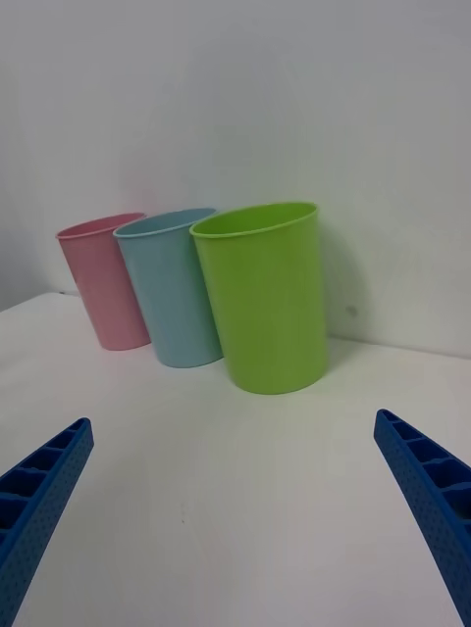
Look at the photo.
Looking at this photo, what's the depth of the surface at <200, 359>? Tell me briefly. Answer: Estimated at 61.5 cm.
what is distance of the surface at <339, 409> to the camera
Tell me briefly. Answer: 46.6 cm, roughly.
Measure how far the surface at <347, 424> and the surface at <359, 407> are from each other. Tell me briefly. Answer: About 3.4 cm.
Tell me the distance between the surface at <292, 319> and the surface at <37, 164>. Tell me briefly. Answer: Close to 76.7 cm.
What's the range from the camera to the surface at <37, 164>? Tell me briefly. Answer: 89.4 cm, roughly.
